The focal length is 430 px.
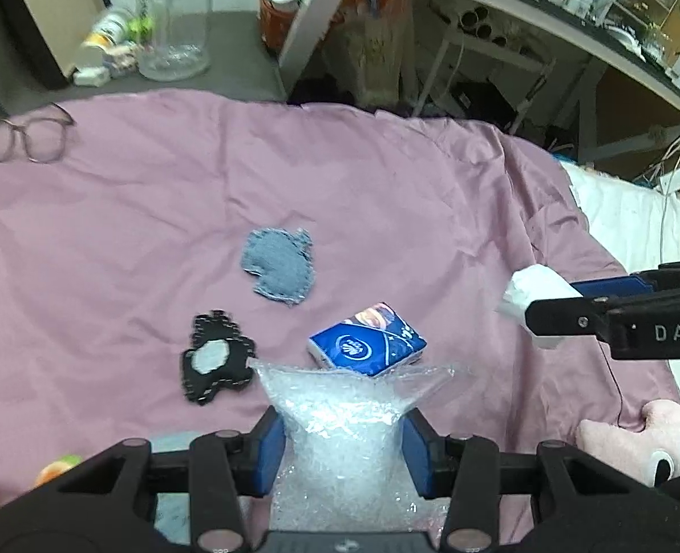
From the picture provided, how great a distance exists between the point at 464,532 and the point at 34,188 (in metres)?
0.46

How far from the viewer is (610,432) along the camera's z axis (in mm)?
298

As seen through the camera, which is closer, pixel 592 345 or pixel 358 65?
pixel 592 345

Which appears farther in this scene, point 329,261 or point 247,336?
point 329,261

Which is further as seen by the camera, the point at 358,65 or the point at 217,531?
the point at 358,65

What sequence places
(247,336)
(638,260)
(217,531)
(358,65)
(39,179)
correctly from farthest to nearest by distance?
(358,65), (638,260), (39,179), (247,336), (217,531)

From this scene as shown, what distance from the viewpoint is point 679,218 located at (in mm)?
690

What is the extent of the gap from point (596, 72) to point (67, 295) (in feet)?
4.61

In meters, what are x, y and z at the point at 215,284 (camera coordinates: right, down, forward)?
(-0.101, 0.005, 0.337)

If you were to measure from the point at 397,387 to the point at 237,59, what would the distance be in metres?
0.69

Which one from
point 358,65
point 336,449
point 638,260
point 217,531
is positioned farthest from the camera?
point 358,65

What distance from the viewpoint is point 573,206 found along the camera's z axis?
541mm

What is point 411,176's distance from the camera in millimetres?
460

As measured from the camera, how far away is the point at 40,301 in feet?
0.93

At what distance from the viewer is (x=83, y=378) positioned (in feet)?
0.85

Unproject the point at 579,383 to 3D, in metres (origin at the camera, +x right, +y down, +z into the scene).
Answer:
(0.236, 0.101, 0.361)

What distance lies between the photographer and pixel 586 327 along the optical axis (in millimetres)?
161

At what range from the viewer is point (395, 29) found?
0.76 m

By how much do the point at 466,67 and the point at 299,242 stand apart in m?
0.95

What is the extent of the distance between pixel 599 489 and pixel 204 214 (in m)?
0.37

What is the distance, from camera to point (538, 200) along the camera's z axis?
0.51 metres

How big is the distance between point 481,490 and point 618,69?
4.513 ft

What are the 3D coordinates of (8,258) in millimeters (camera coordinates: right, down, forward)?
(-294, -24, 293)
